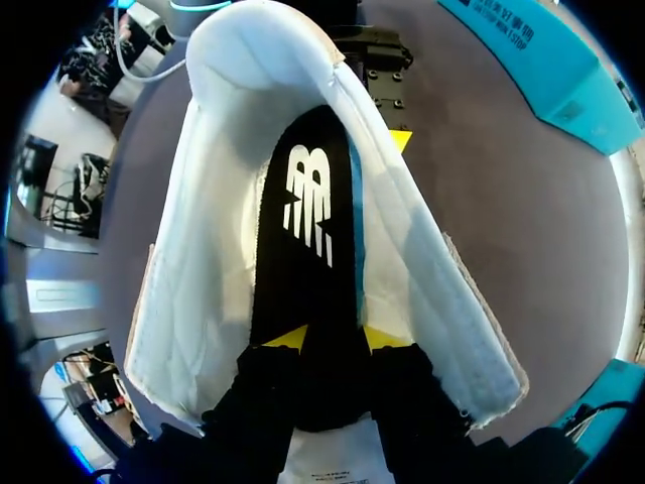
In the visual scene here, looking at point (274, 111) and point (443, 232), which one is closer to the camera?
point (274, 111)

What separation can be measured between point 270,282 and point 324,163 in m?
0.067

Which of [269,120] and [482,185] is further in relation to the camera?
[482,185]

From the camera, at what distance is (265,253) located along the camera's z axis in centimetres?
10.9

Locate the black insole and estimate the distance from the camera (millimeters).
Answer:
[307, 232], 101 millimeters

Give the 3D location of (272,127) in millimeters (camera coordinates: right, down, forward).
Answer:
(-35, -65, 98)

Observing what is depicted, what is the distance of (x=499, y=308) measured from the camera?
4.77 inches

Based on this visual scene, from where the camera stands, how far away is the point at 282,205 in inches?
4.17

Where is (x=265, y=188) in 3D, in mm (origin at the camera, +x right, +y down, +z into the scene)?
(-40, -33, 111)

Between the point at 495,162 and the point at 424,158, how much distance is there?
0.068m

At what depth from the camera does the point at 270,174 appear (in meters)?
0.110

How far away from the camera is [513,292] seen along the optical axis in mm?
120

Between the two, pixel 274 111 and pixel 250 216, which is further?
pixel 250 216

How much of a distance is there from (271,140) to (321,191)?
1.83 inches

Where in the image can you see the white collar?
[223, 253]

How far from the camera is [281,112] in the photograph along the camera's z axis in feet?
0.299

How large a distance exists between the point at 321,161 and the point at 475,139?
0.136 m

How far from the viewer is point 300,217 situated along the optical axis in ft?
0.335

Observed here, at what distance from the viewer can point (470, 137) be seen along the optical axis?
0.436 ft
